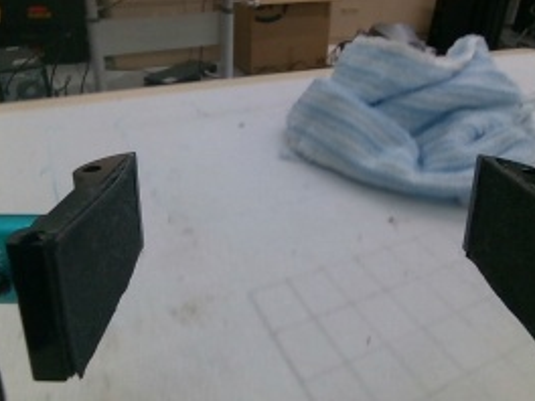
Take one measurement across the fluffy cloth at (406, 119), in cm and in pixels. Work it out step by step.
True size ≈ 17.7 cm
Opposite edges: (288, 119), (529, 119)
Size in the image = 529 − 288 = 241 px
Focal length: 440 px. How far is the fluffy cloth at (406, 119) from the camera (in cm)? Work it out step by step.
Depth = focal length × true size ÷ size in the image = 440 × 17.7 ÷ 241 = 32.3 cm
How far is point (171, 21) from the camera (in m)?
1.90
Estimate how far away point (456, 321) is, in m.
0.19
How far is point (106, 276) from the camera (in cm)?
8.0
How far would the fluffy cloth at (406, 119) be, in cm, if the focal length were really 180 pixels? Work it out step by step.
Depth = focal length × true size ÷ size in the image = 180 × 17.7 ÷ 241 = 13.2 cm
